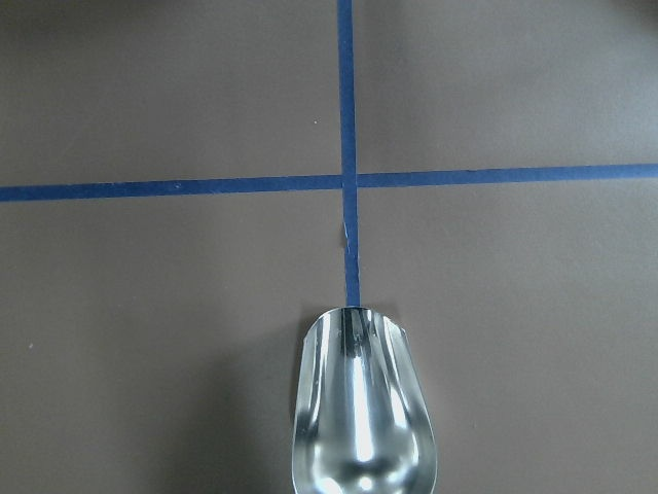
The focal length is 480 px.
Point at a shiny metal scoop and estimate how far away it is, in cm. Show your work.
Location: (362, 439)
Edges: (297, 400), (424, 400)
Span in pixels = 424 - 297 = 127 px
Actual span ~ 8.8 cm
Depth = focal length * actual span / span in pixels = 480 * 8.8 / 127 = 33.3 cm
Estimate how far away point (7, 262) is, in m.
0.32
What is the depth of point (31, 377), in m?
0.33
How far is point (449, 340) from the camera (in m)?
0.35
